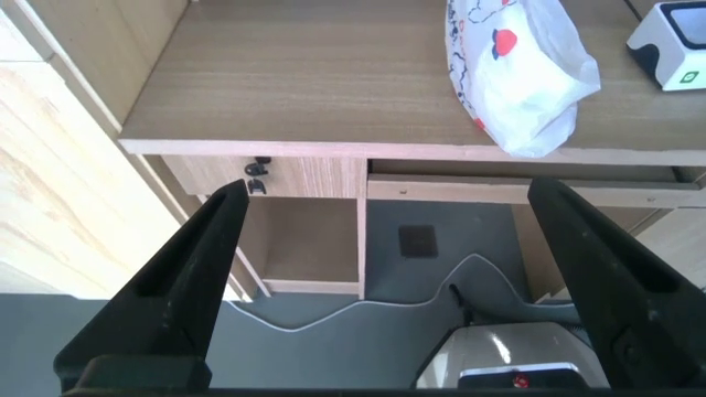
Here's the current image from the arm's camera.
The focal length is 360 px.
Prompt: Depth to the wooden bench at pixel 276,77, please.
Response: Its depth is about 50.6 cm.

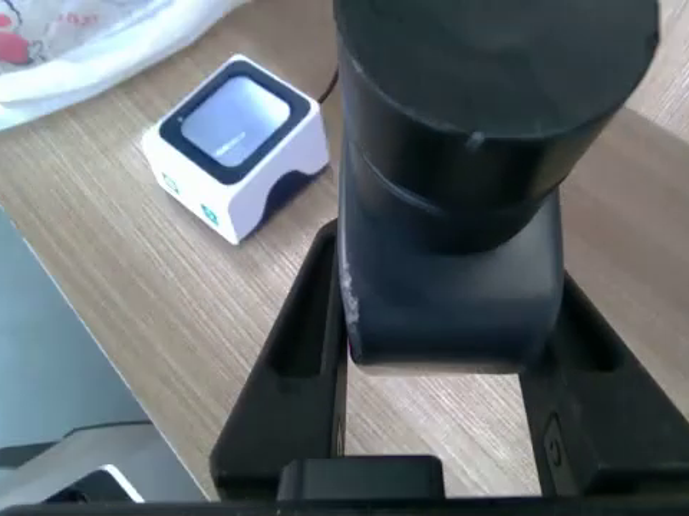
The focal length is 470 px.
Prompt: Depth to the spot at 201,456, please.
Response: Its depth is about 30.2 cm.

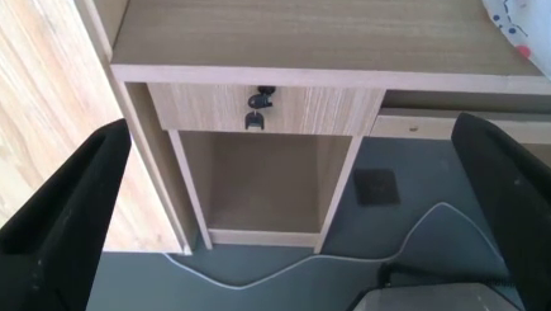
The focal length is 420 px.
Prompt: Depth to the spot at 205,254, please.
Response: Its depth is about 102.6 cm.

